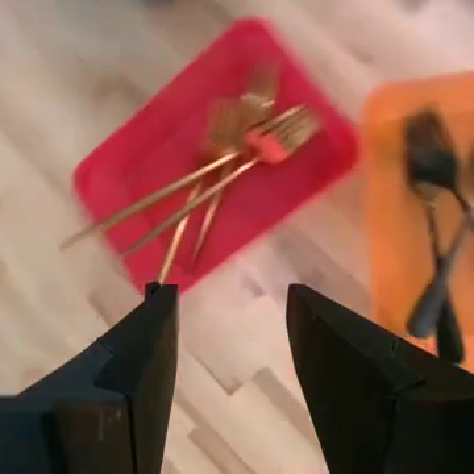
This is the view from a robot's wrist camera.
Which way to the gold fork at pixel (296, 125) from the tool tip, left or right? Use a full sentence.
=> The gold fork at pixel (296, 125) is positioned to the gripper's right.
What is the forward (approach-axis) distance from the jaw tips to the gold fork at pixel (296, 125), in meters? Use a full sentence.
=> The axial distance from the jaws to the gold fork at pixel (296, 125) is 0.247 meters.
